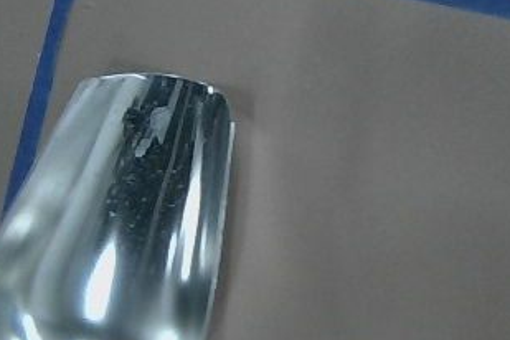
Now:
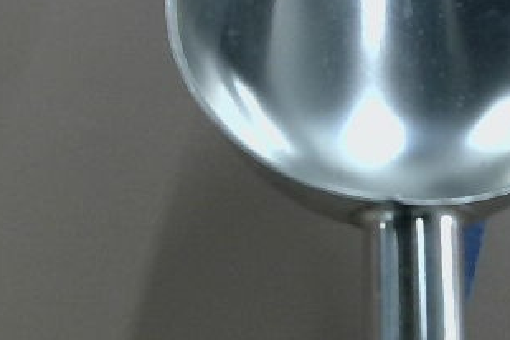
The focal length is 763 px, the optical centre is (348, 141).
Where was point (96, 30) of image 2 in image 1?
out of view
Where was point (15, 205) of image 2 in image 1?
out of view
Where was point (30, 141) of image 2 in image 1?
out of view
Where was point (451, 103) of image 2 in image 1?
out of view
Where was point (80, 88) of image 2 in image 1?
out of view
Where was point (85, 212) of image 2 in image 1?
out of view
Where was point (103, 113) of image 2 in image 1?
out of view
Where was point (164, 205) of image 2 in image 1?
out of view
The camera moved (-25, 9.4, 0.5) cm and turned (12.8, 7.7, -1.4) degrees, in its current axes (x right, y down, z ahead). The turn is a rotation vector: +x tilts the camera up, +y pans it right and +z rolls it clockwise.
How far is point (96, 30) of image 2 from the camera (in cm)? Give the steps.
Same point in image 1: out of view, so can't triangulate
Depth by eye ≈ 32.5 cm
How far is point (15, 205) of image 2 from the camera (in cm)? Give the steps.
Same point in image 1: out of view, so can't triangulate
Depth by eye ≈ 30.8 cm
